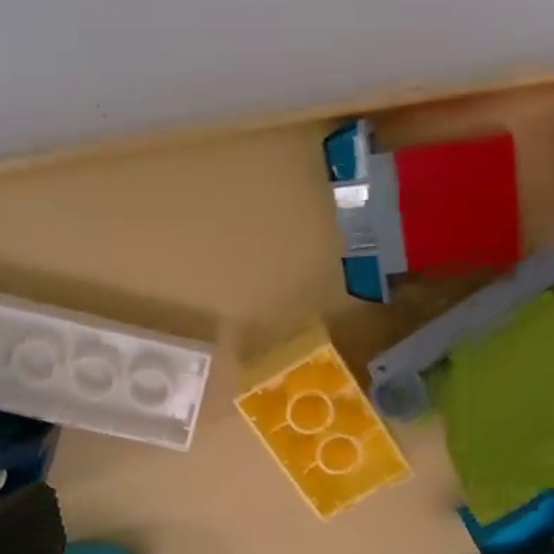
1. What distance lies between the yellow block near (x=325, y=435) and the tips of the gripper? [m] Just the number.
0.071
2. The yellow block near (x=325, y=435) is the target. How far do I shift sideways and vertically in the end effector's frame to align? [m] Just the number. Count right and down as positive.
[0.001, 0.034]
